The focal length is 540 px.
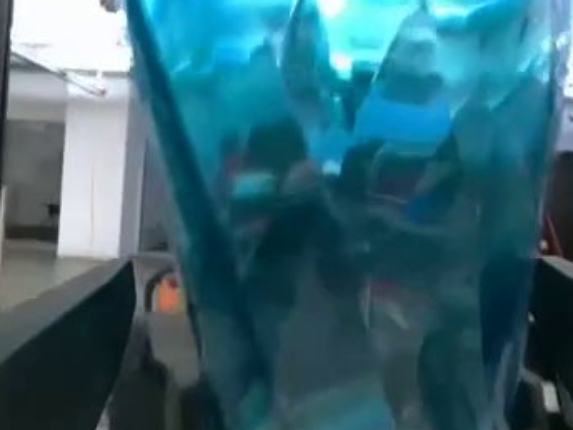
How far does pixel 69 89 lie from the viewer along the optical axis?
16.856ft

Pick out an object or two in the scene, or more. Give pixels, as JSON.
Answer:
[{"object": "tumbler", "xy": [352, 170]}]

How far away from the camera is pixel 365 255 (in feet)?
0.28

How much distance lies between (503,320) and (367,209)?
3.3 centimetres

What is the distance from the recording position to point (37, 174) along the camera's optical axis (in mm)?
4974

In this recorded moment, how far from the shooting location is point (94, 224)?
5232mm

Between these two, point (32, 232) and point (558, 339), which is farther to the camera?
point (32, 232)

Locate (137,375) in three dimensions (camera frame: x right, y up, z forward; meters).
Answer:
(-0.048, -0.052, 0.176)

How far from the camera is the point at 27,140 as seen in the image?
16.235 ft

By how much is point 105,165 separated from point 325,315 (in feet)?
17.93

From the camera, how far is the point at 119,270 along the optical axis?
99mm

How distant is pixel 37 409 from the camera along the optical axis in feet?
0.24

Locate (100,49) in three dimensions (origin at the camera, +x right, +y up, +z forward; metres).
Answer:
(-1.794, 1.599, 5.078)

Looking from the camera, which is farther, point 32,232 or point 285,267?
point 32,232

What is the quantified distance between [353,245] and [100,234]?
5.51 meters

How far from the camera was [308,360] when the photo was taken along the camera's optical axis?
0.09 metres

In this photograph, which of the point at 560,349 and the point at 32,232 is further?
the point at 32,232

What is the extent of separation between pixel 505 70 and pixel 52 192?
5432mm
